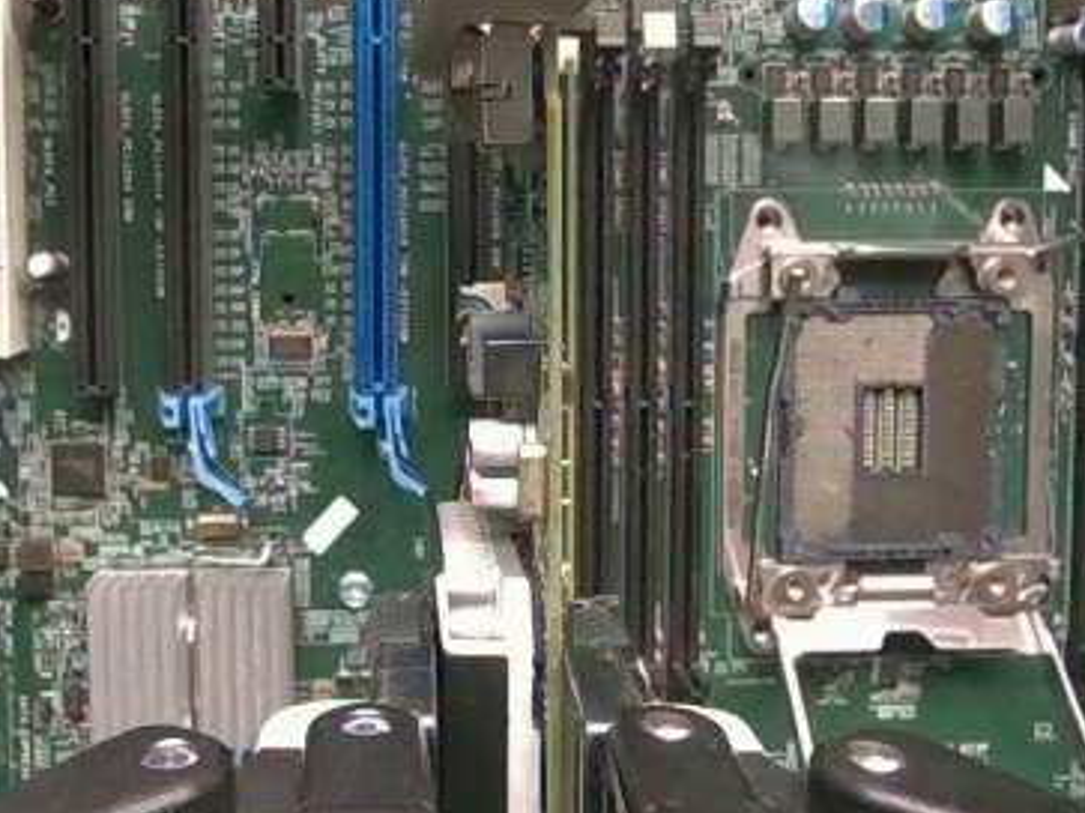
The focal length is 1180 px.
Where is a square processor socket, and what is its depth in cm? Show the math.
Position in the image: (889, 393)
Opposite edges: (895, 303), (895, 557)
Span in the image = 557 - 303 = 254 px
True span: about 5.8 cm
Distance from the camera = focal length * true span / span in the image = 1180 * 5.8 / 254 = 26.9 cm
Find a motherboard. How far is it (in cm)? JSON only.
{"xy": [210, 267], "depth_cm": 25.7}
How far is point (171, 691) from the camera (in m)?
0.255
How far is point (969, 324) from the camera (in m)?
0.264
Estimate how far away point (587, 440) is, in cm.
26.0
